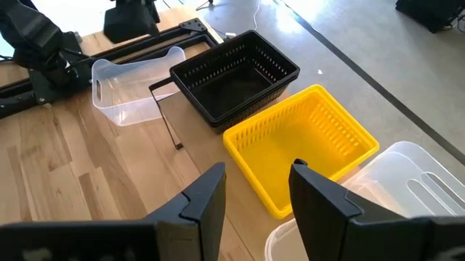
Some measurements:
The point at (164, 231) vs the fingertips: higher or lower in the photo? Lower
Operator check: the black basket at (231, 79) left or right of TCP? Left
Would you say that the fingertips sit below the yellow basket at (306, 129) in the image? Yes
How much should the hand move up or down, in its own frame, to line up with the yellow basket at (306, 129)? Down: 6.5 centimeters
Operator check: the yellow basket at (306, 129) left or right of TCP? Right
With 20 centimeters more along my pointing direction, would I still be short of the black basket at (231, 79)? Yes
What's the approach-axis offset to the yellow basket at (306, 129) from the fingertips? 23.5 centimeters
